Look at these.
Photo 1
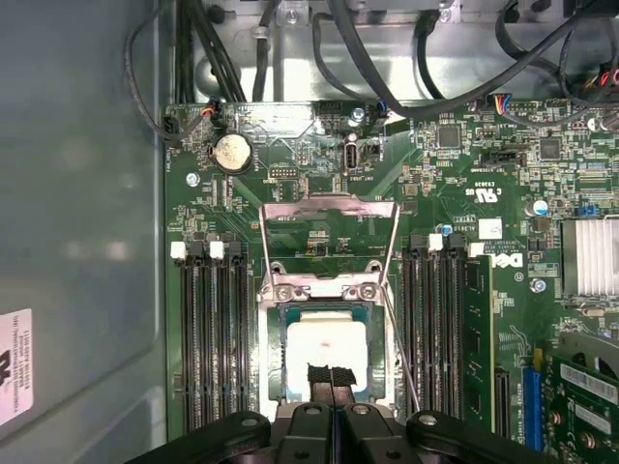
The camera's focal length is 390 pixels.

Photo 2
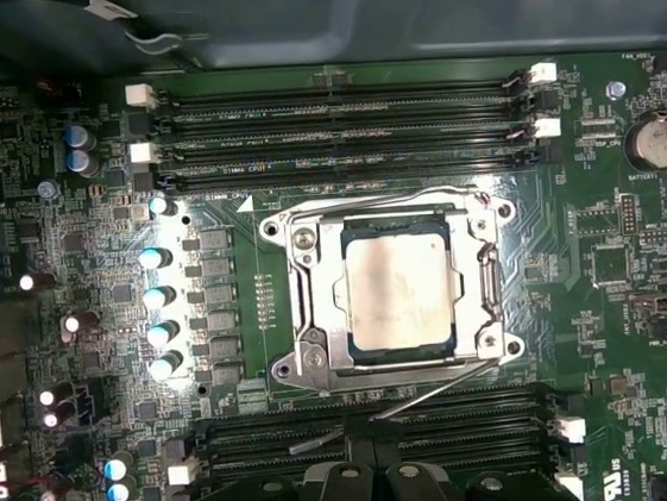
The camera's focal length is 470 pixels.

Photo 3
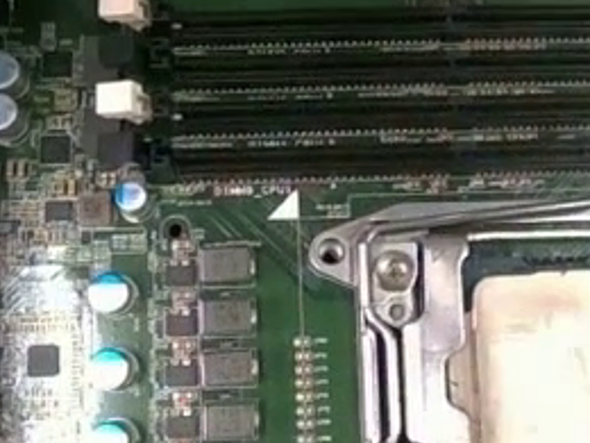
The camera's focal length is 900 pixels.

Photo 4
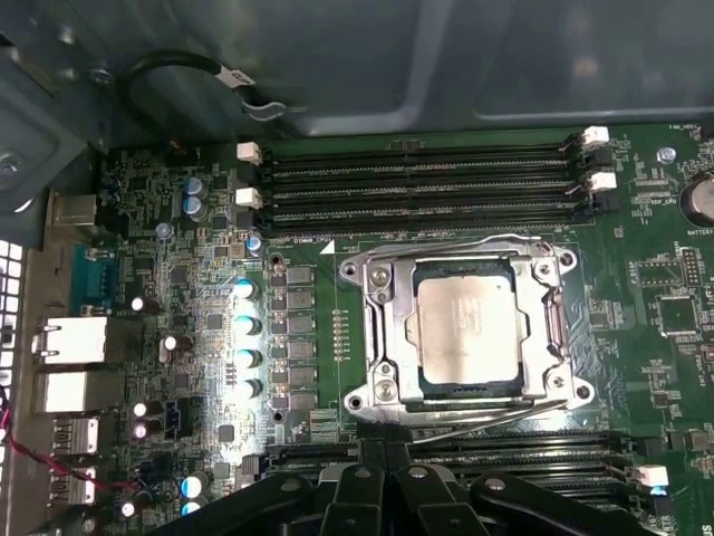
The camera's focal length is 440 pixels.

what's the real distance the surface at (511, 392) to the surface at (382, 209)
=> Approx. 9.6 centimeters.
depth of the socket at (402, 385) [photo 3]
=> Approx. 18.3 centimeters.
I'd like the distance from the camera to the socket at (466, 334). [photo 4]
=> Approx. 18.2 centimeters.
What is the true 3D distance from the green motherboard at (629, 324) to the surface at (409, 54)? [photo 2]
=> Approx. 14.7 centimeters.
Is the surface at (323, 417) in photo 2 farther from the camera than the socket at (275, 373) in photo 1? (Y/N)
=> N.
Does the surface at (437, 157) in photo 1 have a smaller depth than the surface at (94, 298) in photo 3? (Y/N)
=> N.
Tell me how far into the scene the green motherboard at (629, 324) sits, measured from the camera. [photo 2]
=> Approx. 19.9 centimeters.
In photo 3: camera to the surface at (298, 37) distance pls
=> Approx. 19.8 centimeters.
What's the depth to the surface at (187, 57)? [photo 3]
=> Approx. 19.5 centimeters.
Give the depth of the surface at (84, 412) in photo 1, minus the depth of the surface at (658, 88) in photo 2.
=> -5.5 centimeters.
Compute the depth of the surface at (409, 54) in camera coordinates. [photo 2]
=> Approx. 18.7 centimeters.
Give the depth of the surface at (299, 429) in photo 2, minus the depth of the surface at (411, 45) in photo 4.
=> 3.2 centimeters.
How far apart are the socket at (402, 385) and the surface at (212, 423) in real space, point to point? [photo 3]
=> Approx. 3.9 centimeters.
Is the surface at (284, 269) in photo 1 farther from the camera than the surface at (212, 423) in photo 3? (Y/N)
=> Y.
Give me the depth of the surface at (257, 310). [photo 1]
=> Approx. 21.8 centimeters.
